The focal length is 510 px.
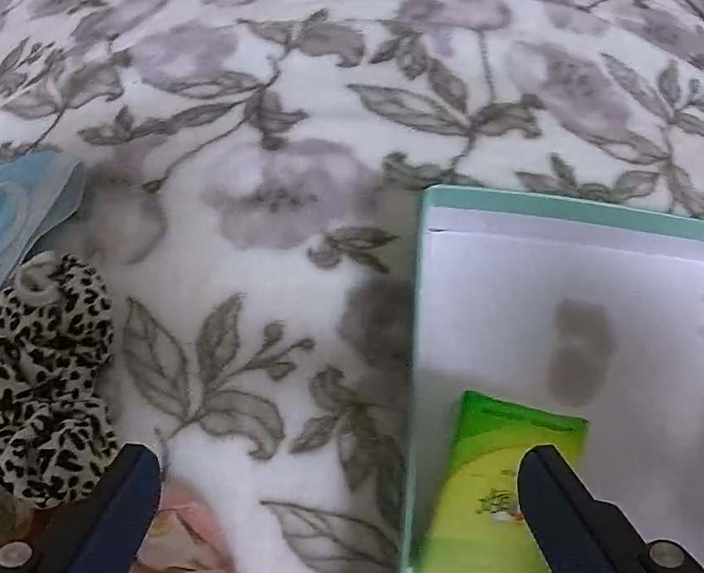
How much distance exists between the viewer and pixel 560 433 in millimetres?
153

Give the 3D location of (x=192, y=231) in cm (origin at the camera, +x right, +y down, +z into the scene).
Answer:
(-6.9, -2.4, 20.9)

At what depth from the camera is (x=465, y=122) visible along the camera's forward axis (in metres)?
0.233

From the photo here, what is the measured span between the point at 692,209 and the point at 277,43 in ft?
0.767

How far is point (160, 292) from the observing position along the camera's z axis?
19.9cm

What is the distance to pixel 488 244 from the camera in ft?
0.671

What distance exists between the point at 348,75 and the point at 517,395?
174 mm

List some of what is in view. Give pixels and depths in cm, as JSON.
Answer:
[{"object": "floral cloth", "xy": [257, 95], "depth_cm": 23.8}, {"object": "green tissue pack", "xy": [499, 495], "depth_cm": 14.5}]

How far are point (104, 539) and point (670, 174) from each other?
0.930 ft

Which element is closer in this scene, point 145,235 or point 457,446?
point 457,446

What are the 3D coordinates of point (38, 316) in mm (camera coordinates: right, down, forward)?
(-113, 9, 156)

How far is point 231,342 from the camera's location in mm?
192

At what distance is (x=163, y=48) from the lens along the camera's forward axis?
236 millimetres

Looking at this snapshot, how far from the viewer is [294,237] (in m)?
0.208

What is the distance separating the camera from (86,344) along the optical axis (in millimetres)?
171

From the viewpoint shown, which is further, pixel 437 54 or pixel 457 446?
pixel 437 54

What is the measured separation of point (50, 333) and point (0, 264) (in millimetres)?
41

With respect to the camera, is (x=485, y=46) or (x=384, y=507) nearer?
(x=384, y=507)
